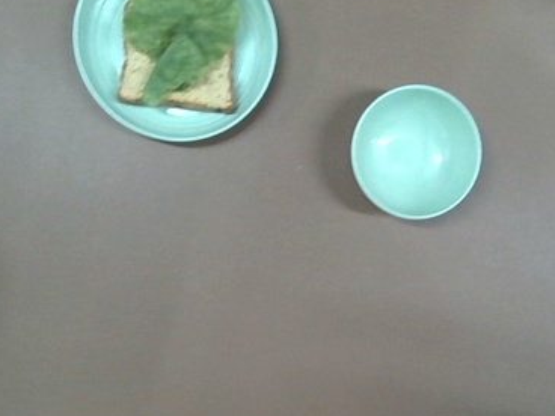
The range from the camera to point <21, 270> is 62.9 cm.
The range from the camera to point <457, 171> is 61.3 cm.
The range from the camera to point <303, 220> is 64.0 cm.
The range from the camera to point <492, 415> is 64.4 cm.
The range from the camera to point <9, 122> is 63.1 cm.
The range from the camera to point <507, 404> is 64.5 cm.
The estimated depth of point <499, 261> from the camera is 64.7 cm.
